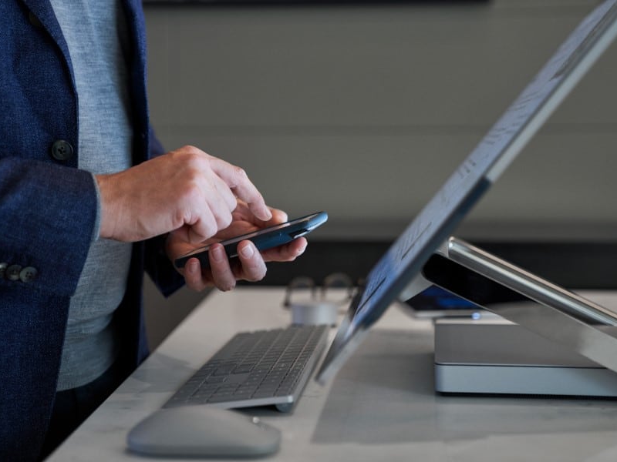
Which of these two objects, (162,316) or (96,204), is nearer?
(96,204)

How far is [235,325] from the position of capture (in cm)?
137

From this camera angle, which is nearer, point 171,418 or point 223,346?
point 171,418

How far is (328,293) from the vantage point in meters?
1.74

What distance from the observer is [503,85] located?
2220mm

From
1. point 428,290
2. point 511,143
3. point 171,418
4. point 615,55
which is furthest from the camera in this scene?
point 615,55

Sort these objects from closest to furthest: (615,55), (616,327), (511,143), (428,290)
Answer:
(511,143), (616,327), (428,290), (615,55)

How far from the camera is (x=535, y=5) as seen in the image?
7.16ft

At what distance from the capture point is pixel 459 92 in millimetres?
2235

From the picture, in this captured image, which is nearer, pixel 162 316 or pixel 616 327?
pixel 616 327

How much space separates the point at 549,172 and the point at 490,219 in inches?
8.8

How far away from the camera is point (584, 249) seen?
2108mm

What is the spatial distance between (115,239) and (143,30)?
463 mm

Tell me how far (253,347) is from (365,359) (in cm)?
16

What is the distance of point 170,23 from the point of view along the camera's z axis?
2290mm

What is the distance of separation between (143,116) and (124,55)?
0.36 ft

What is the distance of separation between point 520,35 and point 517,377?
1.58 meters

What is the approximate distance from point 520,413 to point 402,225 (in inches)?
58.3

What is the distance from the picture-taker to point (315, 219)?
3.08 feet

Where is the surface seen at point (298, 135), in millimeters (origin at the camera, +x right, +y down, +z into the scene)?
(-30, -292, 2305)

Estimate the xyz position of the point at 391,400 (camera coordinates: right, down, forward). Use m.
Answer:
(0.10, 0.20, 0.88)

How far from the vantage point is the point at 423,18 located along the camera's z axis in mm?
2213

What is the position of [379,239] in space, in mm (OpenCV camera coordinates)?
(207, 26, 2197)
